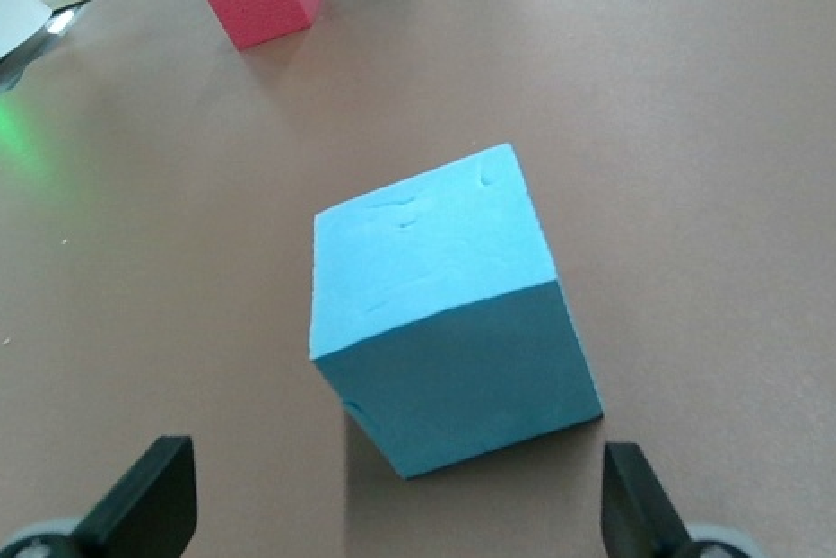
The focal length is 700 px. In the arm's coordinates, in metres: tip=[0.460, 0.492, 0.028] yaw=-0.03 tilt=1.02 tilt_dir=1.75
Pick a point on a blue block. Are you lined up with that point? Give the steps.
Blue block: pixel (444, 340)
Where the gripper would land if lowered vertically: (456, 524)
Offset right in the picture ~ 0.014 m
Offset up in the picture ~ 0.021 m
Picture right, in the arm's axes = (cos(yaw), sin(yaw)) = (cos(-0.03), sin(-0.03)) = (1.000, -0.030)
Picture up, in the arm's axes = (-sin(yaw), cos(yaw)) = (0.030, 1.000)
Move = offset right * picture right + offset up * picture up = 0.014 * (1.000, -0.030) + 0.021 * (0.030, 1.000) = (0.015, 0.021) m
Target = tip + move = (0.460, 0.492) + (0.015, 0.021) = (0.475, 0.513) m
Distance to move = sqrt(0.015**2 + 0.021**2) = 0.026 m
Lined up (within 0.02 m)? 0.026 >= 0.02, so no
